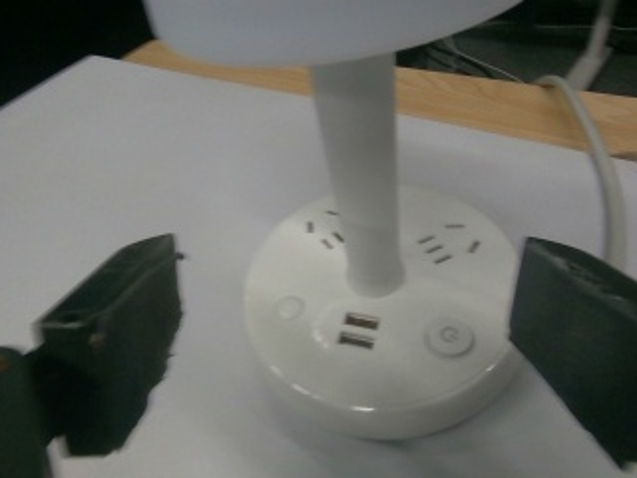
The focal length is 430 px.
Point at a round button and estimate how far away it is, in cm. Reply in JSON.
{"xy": [450, 339], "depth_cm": 15.3}
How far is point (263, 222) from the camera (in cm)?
25.9
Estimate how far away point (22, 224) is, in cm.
30.6
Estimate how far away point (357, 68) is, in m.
0.108
